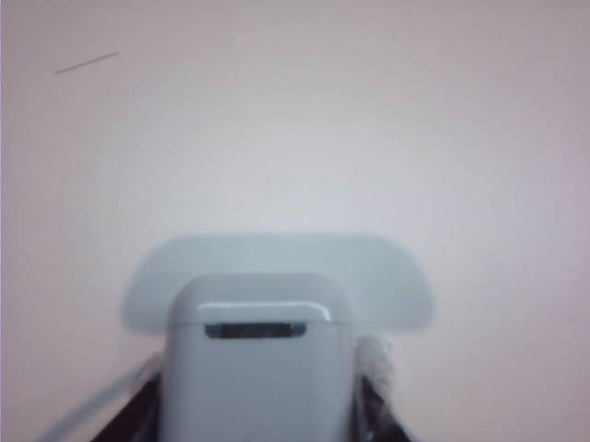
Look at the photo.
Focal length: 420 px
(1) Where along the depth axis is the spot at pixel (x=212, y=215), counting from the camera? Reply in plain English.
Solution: About 128 millimetres.
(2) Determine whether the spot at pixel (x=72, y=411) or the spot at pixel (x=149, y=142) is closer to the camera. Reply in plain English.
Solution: The spot at pixel (x=72, y=411) sits closer.
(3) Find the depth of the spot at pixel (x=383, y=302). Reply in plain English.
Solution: About 119 millimetres from the camera.
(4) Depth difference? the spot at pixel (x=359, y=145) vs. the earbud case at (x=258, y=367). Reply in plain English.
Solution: It's 51 millimetres farther away.
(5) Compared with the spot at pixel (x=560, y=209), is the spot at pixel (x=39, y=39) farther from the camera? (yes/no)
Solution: Yes
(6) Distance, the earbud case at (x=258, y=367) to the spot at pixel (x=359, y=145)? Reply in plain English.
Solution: roughly 80 millimetres
